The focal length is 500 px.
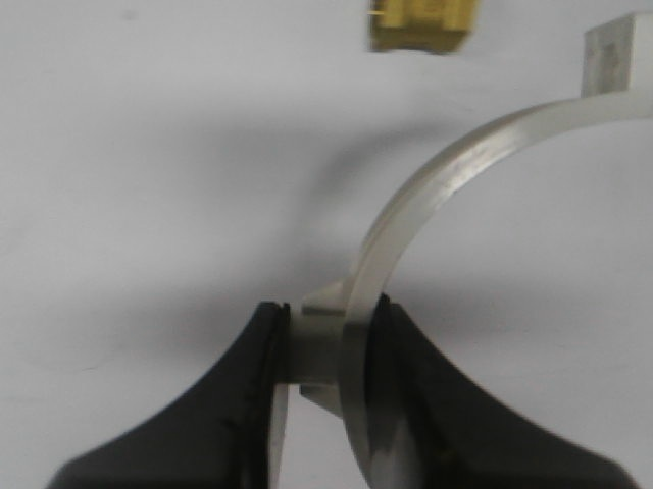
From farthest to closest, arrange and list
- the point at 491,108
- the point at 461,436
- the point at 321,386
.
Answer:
the point at 491,108 > the point at 321,386 > the point at 461,436

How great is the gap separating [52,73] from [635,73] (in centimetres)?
18.4

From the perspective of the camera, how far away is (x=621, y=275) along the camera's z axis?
22.1 cm

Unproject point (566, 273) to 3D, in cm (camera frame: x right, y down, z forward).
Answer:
(10.3, 2.2, 21.7)

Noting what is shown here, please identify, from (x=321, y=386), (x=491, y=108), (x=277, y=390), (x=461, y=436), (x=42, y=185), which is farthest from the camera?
(x=491, y=108)

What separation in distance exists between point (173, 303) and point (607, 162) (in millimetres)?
190

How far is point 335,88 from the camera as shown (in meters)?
0.20

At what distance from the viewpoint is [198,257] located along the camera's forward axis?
0.20 m

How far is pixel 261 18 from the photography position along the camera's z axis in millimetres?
192

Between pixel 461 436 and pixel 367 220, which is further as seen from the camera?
pixel 367 220

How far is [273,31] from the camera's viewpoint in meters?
0.19

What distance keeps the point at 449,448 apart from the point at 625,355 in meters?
0.20

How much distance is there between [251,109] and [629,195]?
0.17m

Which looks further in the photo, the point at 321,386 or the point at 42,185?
the point at 42,185

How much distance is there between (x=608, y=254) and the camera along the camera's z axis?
0.22 meters

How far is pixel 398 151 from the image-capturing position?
0.20 meters

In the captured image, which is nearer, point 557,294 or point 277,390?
point 277,390

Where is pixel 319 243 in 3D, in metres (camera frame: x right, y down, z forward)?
(-0.003, 0.009, 0.202)

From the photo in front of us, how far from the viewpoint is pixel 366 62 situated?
0.20 meters

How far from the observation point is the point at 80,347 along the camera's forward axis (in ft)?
0.63

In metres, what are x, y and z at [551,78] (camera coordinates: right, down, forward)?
(0.093, -0.059, 0.209)

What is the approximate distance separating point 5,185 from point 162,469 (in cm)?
16.8

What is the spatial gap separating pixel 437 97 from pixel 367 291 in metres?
0.12
